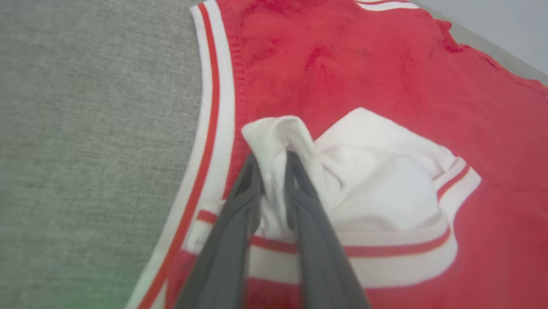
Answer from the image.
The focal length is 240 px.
Point to the bunched white sleeve, then give the depth in cm. Not visible? Then just say "not visible". Answer: 363,178, 11 centimetres
If I'm looking through this camera, how far away is pixel 205,53 in cm? Number only. Answer: 12
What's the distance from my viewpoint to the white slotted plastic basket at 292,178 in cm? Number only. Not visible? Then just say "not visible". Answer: not visible
Pixel 21,69 — depth in cm? Number only. Answer: 9
